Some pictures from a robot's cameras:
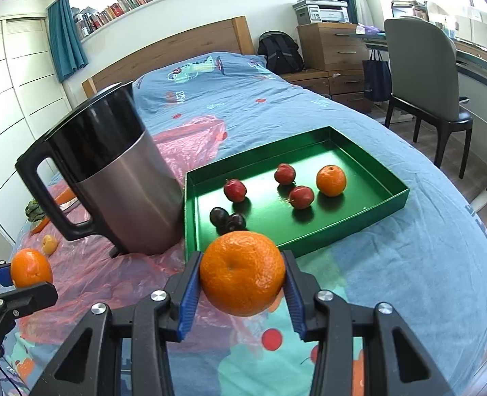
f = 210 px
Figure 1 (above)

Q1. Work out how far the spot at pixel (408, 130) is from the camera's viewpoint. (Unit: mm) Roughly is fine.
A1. ~1245 millimeters

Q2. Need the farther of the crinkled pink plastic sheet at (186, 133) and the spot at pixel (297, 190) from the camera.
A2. the crinkled pink plastic sheet at (186, 133)

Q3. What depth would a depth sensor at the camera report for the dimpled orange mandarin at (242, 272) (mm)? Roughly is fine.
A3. ~90 millimeters

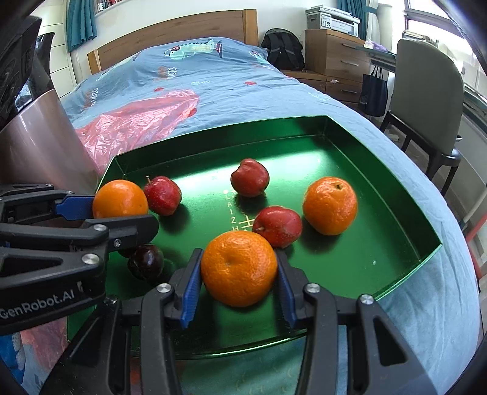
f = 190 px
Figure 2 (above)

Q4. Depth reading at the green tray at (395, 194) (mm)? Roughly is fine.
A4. ~134 millimeters

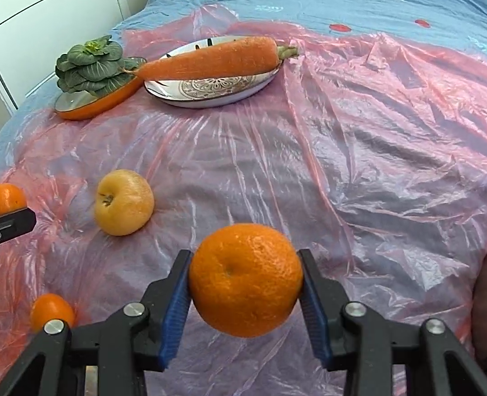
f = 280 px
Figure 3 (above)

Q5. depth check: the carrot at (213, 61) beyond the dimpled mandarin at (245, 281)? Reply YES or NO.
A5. YES

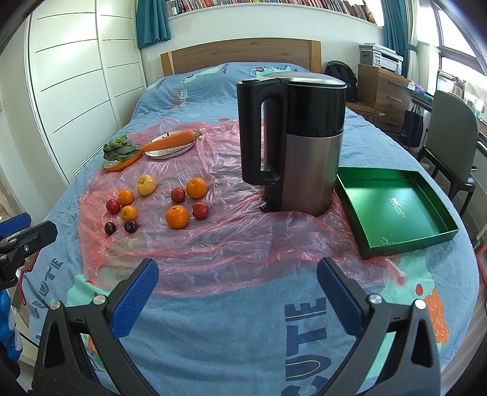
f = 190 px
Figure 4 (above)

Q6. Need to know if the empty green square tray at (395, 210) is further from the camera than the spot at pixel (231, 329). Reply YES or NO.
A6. YES

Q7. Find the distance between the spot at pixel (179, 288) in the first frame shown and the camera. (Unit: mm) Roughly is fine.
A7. ~82 millimeters

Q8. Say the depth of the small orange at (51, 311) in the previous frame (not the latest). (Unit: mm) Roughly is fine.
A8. ~155 millimeters

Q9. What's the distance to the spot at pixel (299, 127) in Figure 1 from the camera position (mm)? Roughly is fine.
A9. ~461 millimeters

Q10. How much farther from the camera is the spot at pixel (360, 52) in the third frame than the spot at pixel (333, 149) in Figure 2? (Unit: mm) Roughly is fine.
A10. 123 millimeters

